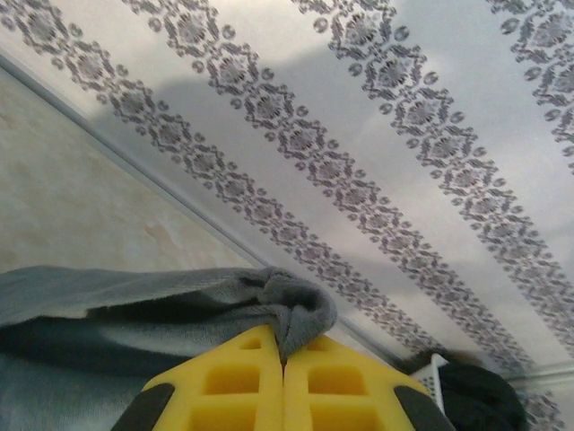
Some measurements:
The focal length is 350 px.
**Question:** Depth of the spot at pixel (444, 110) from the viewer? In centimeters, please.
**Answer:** 40.0 cm

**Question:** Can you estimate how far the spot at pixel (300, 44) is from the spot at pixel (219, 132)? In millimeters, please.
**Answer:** 153 mm

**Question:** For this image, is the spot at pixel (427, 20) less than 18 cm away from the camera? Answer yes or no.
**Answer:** no

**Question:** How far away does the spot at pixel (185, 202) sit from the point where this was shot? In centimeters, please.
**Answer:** 54.1 cm

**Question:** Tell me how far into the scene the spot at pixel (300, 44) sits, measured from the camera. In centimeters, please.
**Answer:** 37.2 cm

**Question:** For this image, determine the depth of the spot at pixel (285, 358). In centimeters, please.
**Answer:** 7.4 cm

